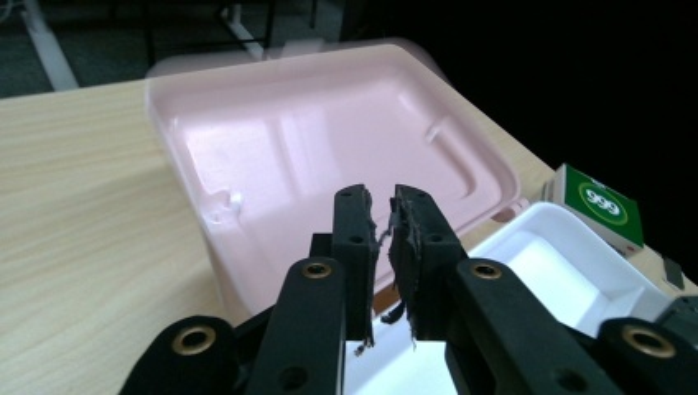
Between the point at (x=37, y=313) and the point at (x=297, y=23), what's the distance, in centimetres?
The distance is about 195 centimetres.
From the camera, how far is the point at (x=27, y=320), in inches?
9 inches.
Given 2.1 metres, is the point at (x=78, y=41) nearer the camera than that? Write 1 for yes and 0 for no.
1
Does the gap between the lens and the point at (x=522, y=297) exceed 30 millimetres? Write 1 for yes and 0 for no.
1
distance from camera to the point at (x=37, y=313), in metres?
The point at (x=37, y=313) sits about 0.23 metres away.
